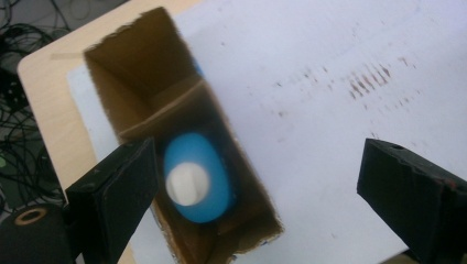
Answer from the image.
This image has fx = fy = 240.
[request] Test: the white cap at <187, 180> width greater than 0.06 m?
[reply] No.
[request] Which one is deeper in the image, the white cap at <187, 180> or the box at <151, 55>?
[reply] box
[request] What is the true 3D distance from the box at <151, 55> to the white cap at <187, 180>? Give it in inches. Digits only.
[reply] 7.8
